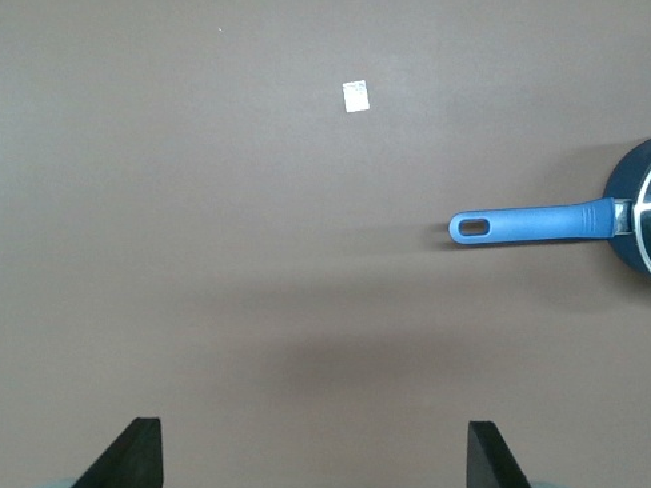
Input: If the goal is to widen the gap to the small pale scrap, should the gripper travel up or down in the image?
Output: down
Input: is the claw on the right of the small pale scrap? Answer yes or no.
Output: no
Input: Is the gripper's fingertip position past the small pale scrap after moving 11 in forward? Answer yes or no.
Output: no
